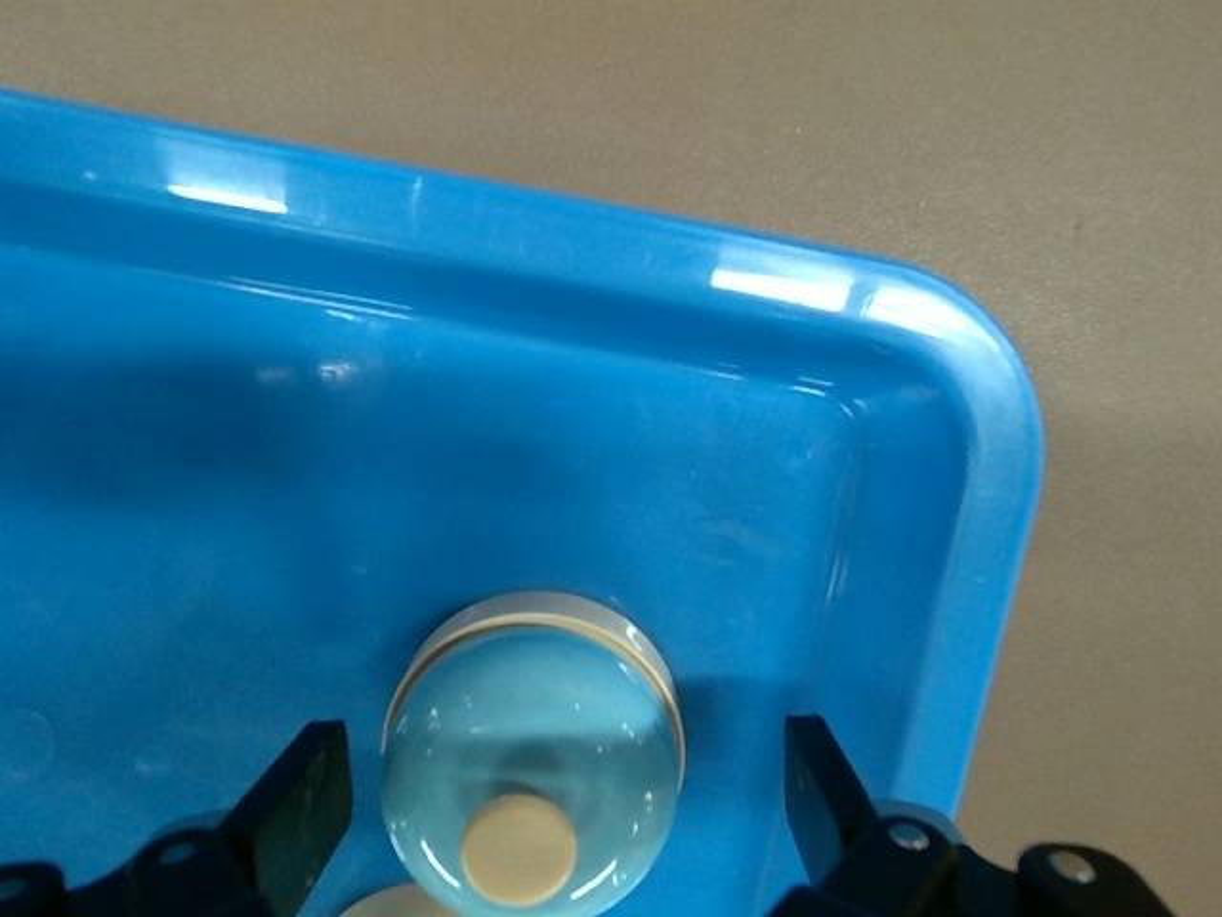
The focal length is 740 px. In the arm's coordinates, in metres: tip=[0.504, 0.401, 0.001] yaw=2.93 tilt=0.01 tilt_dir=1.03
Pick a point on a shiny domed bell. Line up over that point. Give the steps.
Shiny domed bell: at (535, 736)
Going straight down, the gripper lands at: (566, 730)
Offset right in the image ≈ -0.003 m
Offset up in the image ≈ 0.016 m
Image right, in the arm's axes = (cos(yaw), sin(yaw)) = (cos(2.93), sin(2.93)) = (-0.978, 0.210)
Image up, in the arm's axes = (-sin(yaw), cos(yaw)) = (-0.210, -0.978)
Move = offset right × image right + offset up × image up = -0.003 × (-0.978, 0.210) + 0.016 × (-0.210, -0.978) = (0.000, -0.016) m
Goal = tip + move = (0.504, 0.401) + (0.000, -0.016) = (0.504, 0.385) m
Length of the move = √(0.000² + (-0.016)²) = 0.016 m
Lined up already (within 0.02 m)? 0.016 < 0.02, so yes
